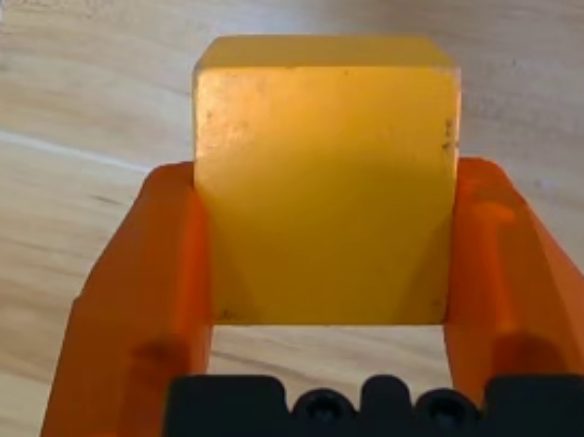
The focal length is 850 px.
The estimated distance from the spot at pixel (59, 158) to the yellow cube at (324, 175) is 7.1 inches.
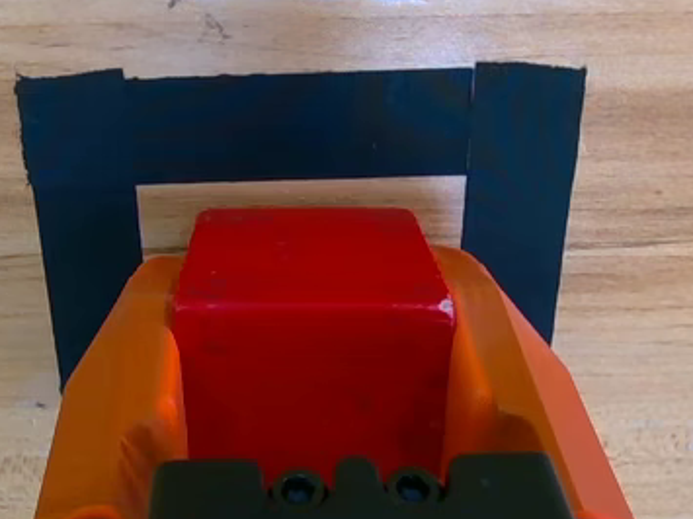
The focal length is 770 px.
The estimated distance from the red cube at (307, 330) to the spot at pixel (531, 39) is 2.7 inches.
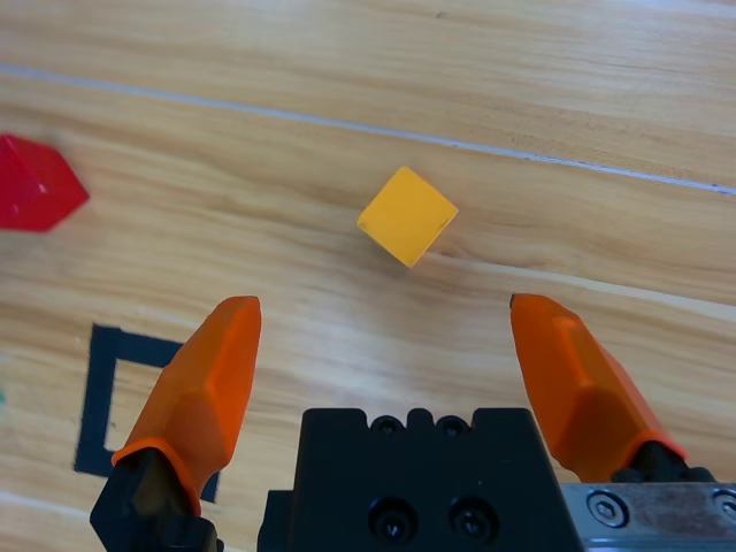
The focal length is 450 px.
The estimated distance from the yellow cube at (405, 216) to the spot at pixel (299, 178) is 3.2 inches.
